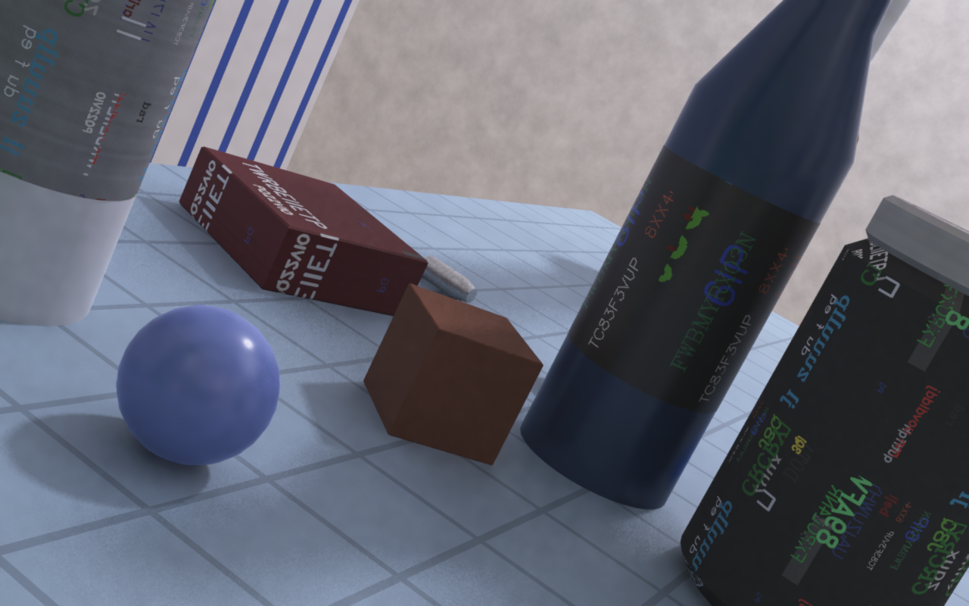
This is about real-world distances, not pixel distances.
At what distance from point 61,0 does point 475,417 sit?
17.5cm

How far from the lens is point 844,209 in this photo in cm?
259.2

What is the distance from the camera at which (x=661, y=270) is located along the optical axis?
0.41 meters

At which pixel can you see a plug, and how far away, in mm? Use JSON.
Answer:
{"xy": [449, 280], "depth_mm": 573}

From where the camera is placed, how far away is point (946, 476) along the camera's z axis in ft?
1.12

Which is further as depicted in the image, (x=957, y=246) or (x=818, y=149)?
(x=818, y=149)

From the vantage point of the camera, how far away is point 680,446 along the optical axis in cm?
42.3

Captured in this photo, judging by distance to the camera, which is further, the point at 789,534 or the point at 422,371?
the point at 422,371

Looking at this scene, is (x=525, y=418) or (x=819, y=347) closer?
(x=819, y=347)

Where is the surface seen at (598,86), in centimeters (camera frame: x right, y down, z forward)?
(26.7, -50.6, 284.7)

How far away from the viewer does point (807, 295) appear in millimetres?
2630

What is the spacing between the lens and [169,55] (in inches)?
13.02

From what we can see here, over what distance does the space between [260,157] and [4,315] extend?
33.65 inches

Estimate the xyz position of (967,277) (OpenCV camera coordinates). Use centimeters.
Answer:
(13.3, -0.7, 33.4)

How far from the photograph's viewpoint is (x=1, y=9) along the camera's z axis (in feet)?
1.03

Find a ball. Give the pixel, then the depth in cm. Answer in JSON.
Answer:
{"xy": [197, 385], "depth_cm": 28.5}

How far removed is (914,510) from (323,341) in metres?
0.21

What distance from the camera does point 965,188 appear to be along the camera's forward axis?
8.136ft

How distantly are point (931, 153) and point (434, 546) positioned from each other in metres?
2.40
